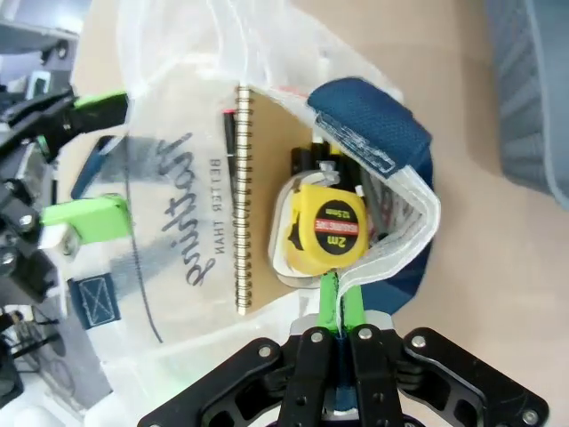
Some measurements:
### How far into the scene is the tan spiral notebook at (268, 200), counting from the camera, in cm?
27.4 cm.

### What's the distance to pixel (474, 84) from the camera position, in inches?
11.9 in.

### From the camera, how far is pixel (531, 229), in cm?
31.1 cm.

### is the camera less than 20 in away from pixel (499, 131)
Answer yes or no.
Yes.

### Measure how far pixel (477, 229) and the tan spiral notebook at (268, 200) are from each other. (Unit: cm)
24.7 cm.

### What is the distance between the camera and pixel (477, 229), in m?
0.329 m.

